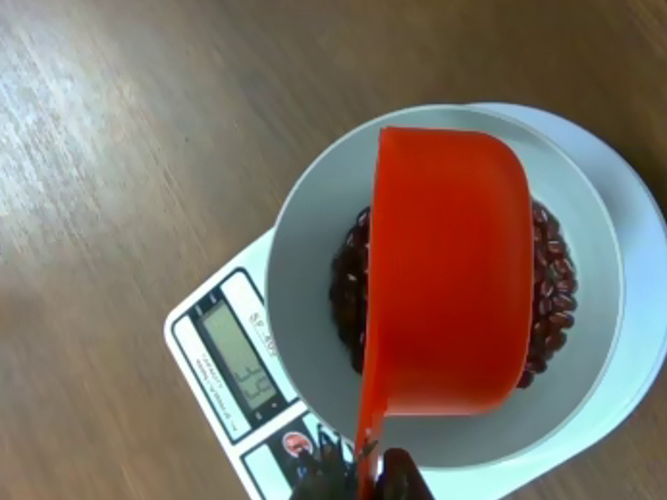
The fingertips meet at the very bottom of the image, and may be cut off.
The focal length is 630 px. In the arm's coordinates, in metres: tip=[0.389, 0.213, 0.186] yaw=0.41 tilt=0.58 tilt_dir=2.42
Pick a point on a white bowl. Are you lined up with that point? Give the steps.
White bowl: pixel (448, 443)
Spot straight below the gripper: (491, 367)
Gap right in the image ≈ -0.008 m
Gap up in the image ≈ -0.021 m
Image right, in the arm's axes = (cos(yaw), sin(yaw)) = (cos(0.41), sin(0.41)) = (0.917, 0.399)
Image up, in the arm's axes = (-sin(yaw), cos(yaw)) = (-0.399, 0.917)
Move = gap right · image right + gap up · image up = -0.008 · (0.917, 0.399) + (-0.021) · (-0.399, 0.917) = (0.001, -0.022) m
Target = tip + move = (0.389, 0.213) + (0.001, -0.022) = (0.390, 0.191) m
Length of the move = √(0.001² + (-0.022)²) = 0.022 m
Lined up (within 0.02 m)? 0.022 ≥ 0.02, so no
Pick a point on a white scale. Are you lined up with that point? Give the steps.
White scale: pixel (216, 331)
Spot straight below the gripper: (491, 367)
Gap right in the image ≈ -0.130 m
Gap up in the image ≈ 0.014 m
Image right, in the arm's axes = (cos(yaw), sin(yaw)) = (cos(0.41), sin(0.41)) = (0.917, 0.399)
Image up, in the arm's axes = (-sin(yaw), cos(yaw)) = (-0.399, 0.917)
Move = gap right · image right + gap up · image up = -0.130 · (0.917, 0.399) + 0.014 · (-0.399, 0.917) = (-0.125, -0.039) m
Target = tip + move = (0.389, 0.213) + (-0.125, -0.039) = (0.264, 0.174) m
Length of the move = √((-0.125)² + (-0.039)²) = 0.131 m
Lined up (within 0.02 m)? 0.131 ≥ 0.02, so no
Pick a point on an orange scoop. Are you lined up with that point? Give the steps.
Orange scoop: pixel (448, 325)
Spot straight below the gripper: (491, 367)
Gap right in the image ≈ 0.011 m (measured parallel to the ground, though from here the point appears left of the landing spot)
Gap up in the image ≈ 0.023 m
Image right, in the arm's axes = (cos(yaw), sin(yaw)) = (cos(0.41), sin(0.41)) = (0.917, 0.399)
Image up, in the arm's axes = (-sin(yaw), cos(yaw)) = (-0.399, 0.917)
Move = gap right · image right + gap up · image up = 0.011 · (0.917, 0.399) + 0.023 · (-0.399, 0.917) = (0.001, 0.025) m
Target = tip + move = (0.389, 0.213) + (0.001, 0.025) = (0.390, 0.238) m
Length of the move = √(0.001² + 0.025²) = 0.025 m
Lined up (within 0.02 m)? 0.025 ≥ 0.02, so no
